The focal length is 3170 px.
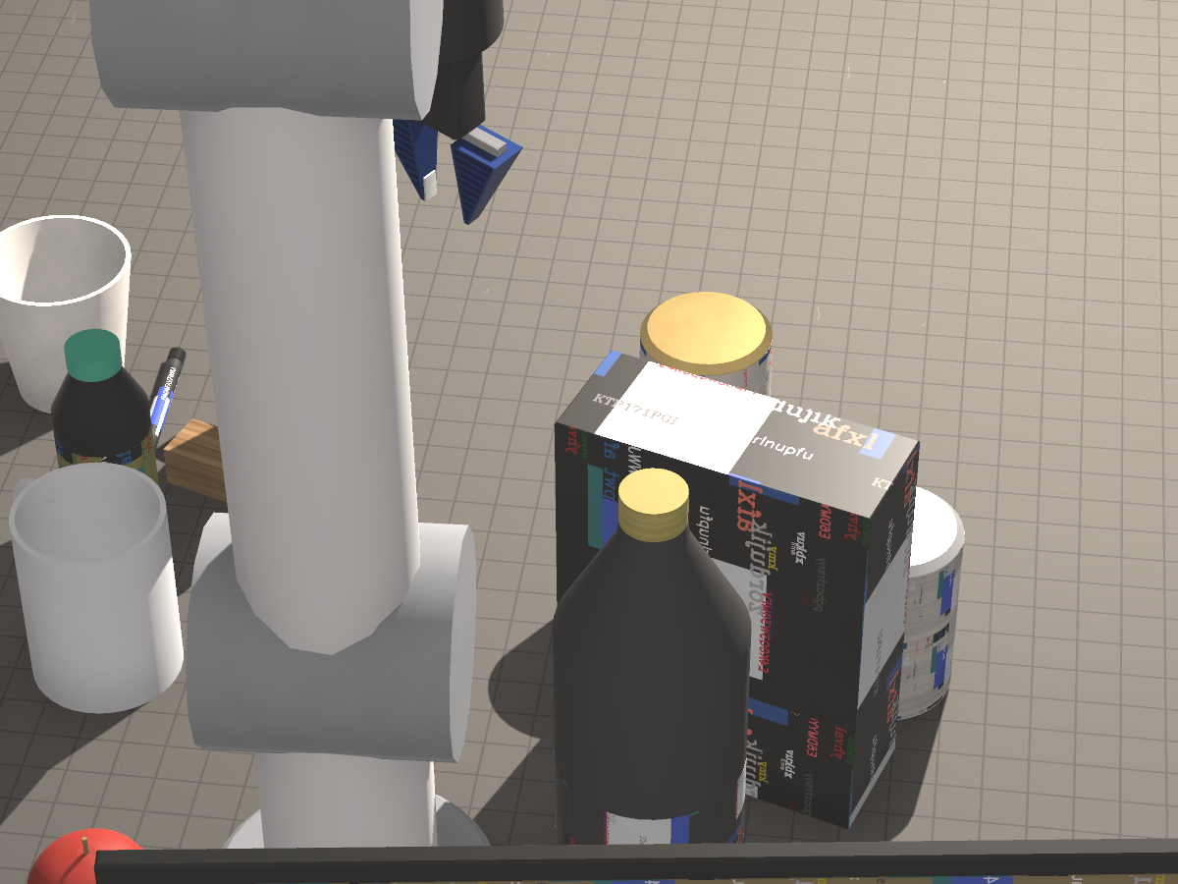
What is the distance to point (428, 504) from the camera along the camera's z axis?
181.9 centimetres

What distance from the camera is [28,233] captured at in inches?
73.97

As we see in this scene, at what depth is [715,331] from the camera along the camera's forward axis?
1.763m

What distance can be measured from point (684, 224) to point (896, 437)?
52.1 centimetres

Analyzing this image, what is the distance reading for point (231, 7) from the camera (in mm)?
1148

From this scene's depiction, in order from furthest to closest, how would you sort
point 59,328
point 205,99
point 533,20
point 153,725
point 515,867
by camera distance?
point 533,20
point 59,328
point 153,725
point 205,99
point 515,867

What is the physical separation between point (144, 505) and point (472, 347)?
12.16 inches

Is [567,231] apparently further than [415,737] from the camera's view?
Yes

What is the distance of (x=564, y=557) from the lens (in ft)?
5.236

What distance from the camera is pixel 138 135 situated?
6.915 feet

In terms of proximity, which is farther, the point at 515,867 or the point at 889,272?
the point at 889,272

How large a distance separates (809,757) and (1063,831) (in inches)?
5.45

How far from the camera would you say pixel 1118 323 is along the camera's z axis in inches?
76.63

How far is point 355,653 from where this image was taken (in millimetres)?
1394

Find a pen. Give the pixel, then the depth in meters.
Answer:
(166, 391), 1.883 meters

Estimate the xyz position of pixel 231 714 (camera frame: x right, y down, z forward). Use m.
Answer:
(-0.159, 0.121, 1.408)

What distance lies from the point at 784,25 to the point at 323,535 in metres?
0.958

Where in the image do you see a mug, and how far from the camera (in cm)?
[100, 605], 164.1 cm

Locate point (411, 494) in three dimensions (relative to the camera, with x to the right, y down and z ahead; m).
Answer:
(-0.077, 0.023, 1.371)
